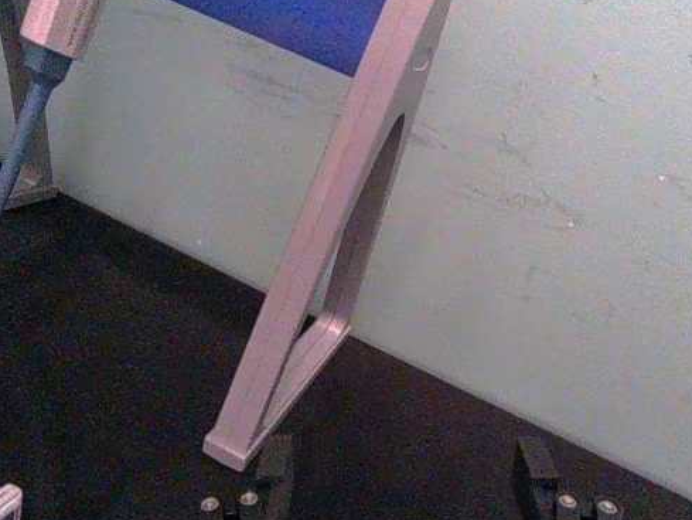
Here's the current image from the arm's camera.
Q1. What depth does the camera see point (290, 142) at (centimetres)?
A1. About 42.8 cm

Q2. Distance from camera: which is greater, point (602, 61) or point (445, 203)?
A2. Point (445, 203)

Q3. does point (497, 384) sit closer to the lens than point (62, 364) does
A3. No

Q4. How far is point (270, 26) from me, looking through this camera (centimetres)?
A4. About 27.3 cm

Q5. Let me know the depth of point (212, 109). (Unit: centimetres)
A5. About 44.1 cm

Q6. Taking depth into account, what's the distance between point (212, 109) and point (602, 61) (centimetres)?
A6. About 28.1 cm

